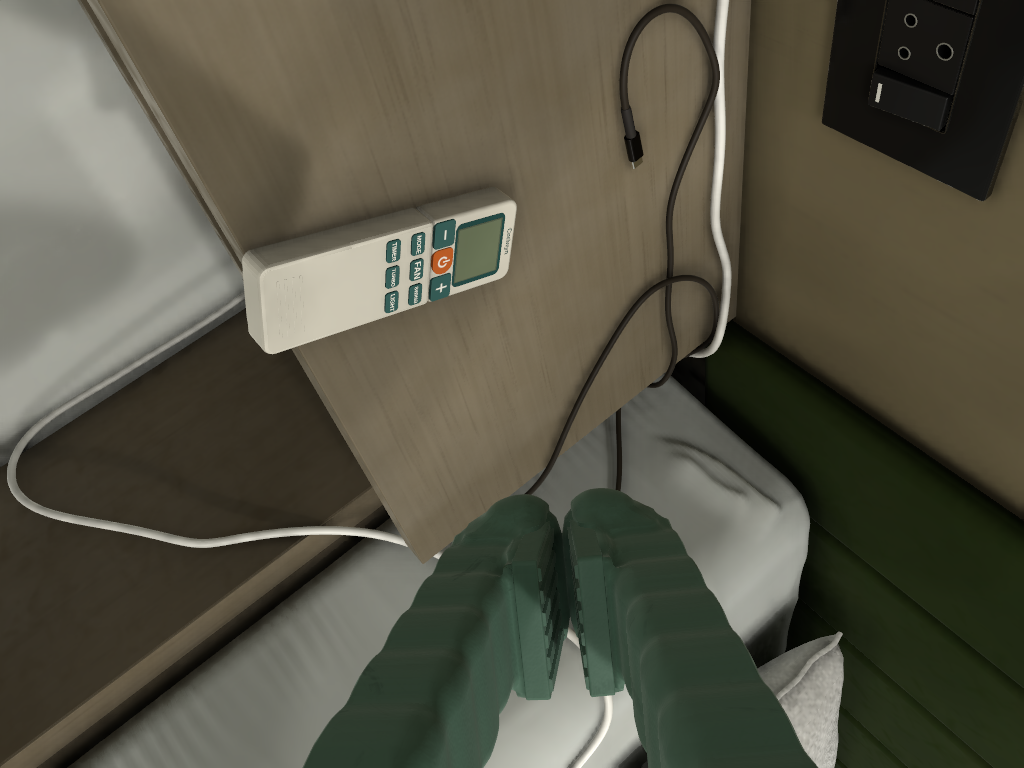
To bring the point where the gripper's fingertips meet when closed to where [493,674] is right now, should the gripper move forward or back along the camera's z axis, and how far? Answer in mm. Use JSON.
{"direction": "back", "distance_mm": 56}

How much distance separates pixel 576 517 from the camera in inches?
8.54

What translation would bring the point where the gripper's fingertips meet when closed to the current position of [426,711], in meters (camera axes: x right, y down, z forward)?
(-0.027, 0.001, -0.093)

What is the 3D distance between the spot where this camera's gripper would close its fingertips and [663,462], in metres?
0.590

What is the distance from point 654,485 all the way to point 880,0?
17.66 inches

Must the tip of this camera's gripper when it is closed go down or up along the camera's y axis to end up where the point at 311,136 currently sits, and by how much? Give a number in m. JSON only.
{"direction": "up", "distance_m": 0.163}

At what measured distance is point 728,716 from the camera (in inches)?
4.81

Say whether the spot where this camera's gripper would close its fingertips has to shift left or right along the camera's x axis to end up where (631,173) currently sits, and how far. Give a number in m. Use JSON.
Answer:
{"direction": "right", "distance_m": 0.063}

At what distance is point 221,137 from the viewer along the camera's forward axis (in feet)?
1.231

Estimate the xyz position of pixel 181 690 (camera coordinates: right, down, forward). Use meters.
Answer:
(-0.280, 0.259, 0.742)

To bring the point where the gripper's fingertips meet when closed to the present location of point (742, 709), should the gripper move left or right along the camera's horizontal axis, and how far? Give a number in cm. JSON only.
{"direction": "right", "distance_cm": 1.8}

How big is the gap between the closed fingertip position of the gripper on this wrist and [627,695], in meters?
0.565

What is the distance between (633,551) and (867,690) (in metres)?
0.911

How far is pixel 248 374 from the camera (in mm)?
900

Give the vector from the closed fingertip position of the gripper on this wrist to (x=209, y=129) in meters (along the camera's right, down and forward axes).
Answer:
(-0.142, -0.157, 0.142)

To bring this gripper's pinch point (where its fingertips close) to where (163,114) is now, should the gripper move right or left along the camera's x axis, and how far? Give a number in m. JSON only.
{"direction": "left", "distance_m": 0.155}

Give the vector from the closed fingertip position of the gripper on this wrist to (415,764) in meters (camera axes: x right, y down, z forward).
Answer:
(-0.028, 0.004, -0.106)

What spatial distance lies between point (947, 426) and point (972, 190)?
21.5 centimetres

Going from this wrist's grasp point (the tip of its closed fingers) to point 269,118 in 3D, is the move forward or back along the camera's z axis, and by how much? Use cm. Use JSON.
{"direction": "forward", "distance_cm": 15.6}

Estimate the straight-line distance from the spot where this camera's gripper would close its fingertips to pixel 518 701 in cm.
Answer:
51.9
